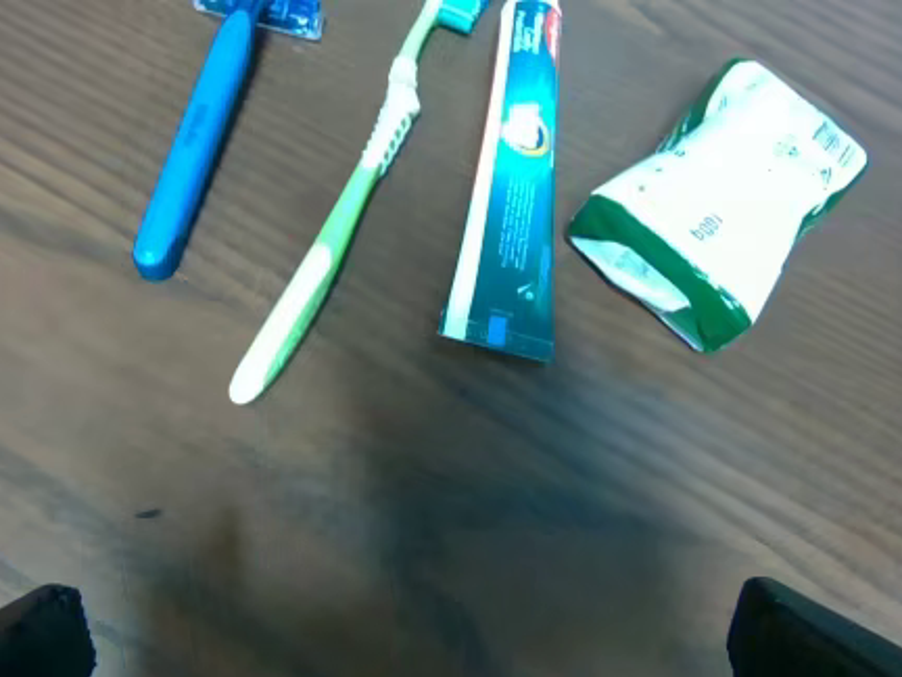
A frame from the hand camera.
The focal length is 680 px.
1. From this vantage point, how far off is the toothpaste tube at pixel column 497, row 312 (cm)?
19.1
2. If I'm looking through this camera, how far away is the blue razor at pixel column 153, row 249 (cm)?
18.3
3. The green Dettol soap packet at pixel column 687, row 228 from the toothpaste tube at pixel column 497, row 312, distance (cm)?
5.6
